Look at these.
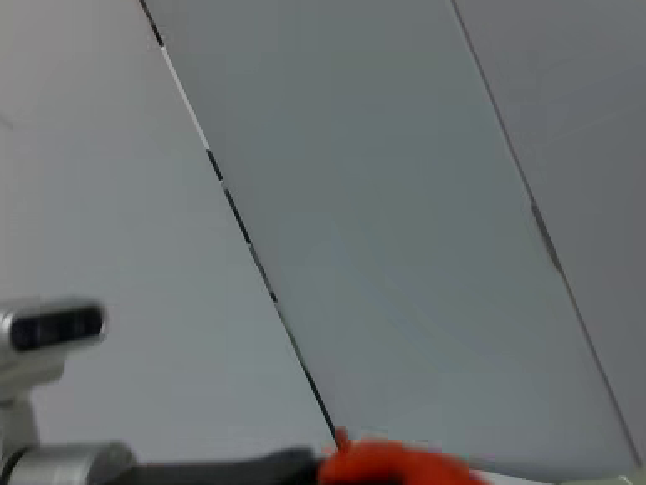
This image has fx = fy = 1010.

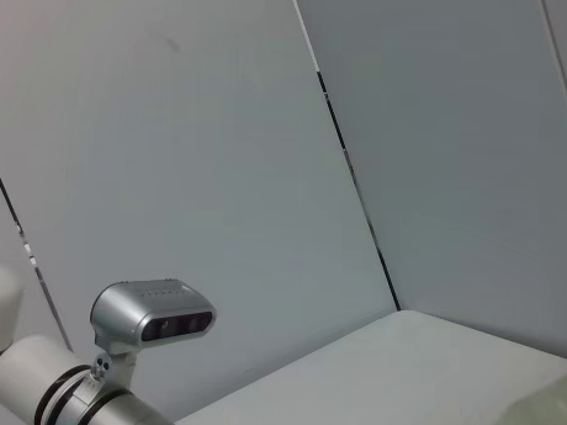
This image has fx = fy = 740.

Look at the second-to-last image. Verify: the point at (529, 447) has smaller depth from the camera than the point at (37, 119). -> Yes
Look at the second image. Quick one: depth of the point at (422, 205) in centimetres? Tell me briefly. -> About 85.2 cm.
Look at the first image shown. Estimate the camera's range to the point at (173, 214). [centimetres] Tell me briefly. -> Somewhere near 95.7 cm.
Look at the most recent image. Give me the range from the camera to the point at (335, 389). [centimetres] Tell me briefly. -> Looks like 82.5 cm.
